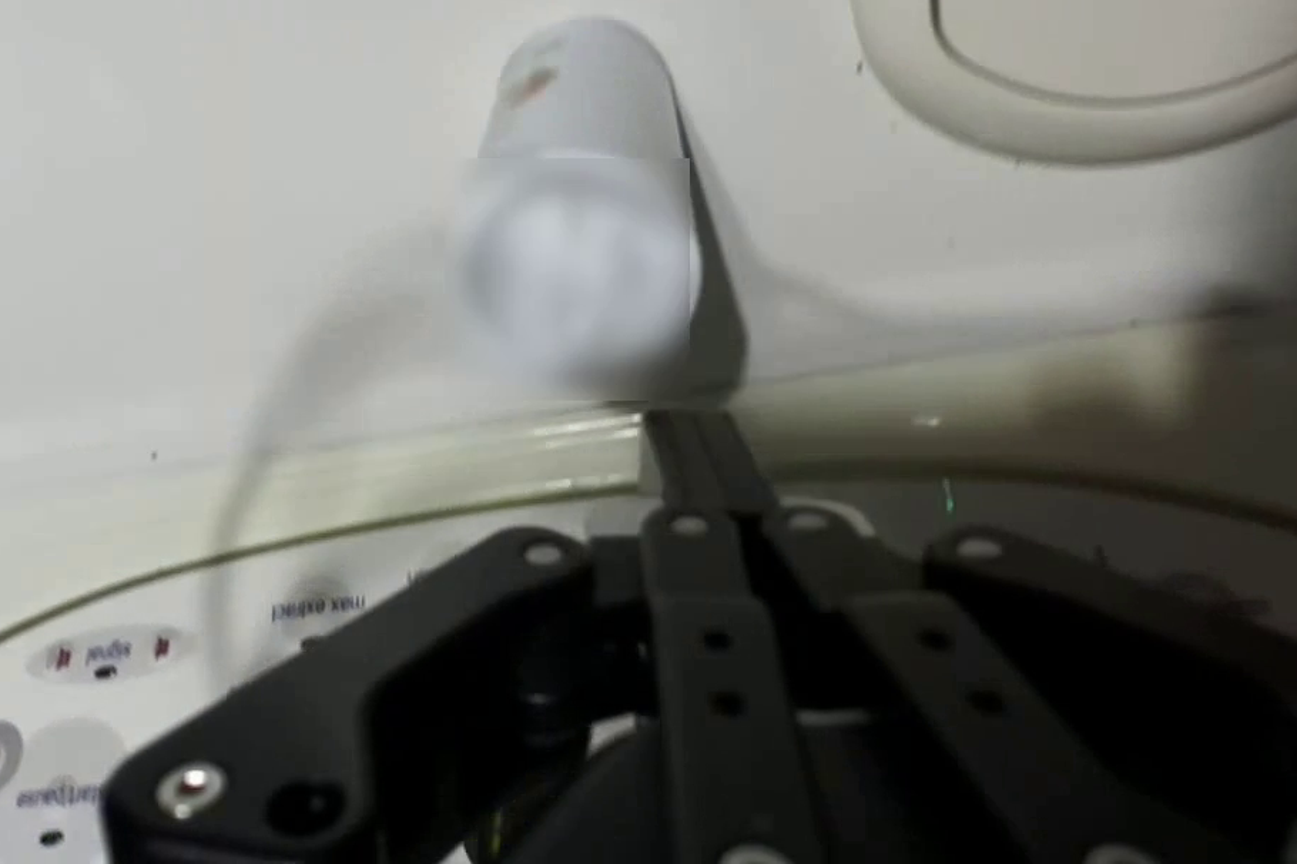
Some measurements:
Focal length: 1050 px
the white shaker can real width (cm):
3.5
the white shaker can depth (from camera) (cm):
16.7
